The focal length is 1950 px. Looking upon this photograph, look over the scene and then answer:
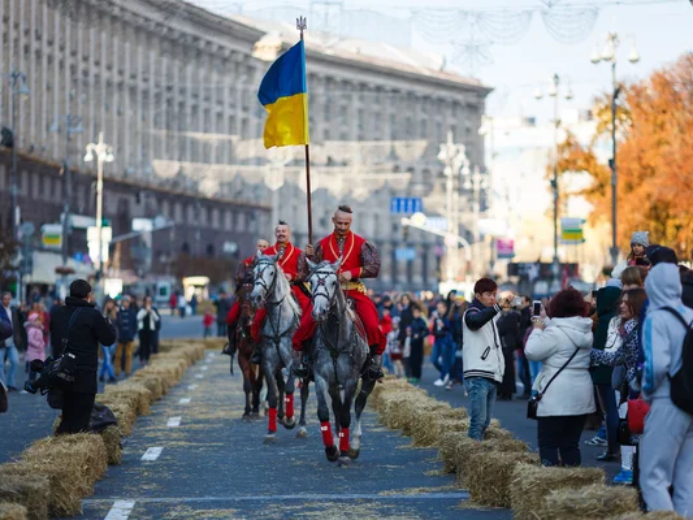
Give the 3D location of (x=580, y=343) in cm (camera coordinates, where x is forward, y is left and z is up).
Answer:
(1400, -168, -60)

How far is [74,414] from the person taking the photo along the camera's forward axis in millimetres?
17179

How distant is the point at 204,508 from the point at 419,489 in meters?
2.08

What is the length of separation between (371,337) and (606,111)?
51.1 meters

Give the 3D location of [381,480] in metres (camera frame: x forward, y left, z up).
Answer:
(16.44, -0.30, -1.86)

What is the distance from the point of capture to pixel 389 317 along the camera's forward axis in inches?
1524

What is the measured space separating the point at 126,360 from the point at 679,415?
31627 millimetres

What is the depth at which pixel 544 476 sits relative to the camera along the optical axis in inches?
495

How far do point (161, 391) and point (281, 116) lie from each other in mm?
8553

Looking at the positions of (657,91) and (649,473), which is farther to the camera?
(657,91)

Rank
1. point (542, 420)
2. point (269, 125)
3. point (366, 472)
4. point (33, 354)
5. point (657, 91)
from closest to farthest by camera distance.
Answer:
1. point (542, 420)
2. point (366, 472)
3. point (269, 125)
4. point (33, 354)
5. point (657, 91)

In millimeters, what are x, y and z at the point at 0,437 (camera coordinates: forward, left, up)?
(22579, 4004, -2055)

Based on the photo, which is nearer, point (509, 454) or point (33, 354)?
point (509, 454)

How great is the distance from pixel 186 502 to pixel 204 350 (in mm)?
43673

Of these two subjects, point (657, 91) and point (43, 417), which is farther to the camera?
point (657, 91)

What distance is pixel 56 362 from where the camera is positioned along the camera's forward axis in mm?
16866

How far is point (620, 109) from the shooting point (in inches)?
2688

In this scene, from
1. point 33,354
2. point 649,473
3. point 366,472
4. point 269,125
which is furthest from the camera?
point 33,354

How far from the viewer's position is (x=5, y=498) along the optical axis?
12750 millimetres

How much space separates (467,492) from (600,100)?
5556cm

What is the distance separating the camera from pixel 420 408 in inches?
851

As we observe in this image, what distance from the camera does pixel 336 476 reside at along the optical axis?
1681cm

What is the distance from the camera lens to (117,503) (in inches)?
579
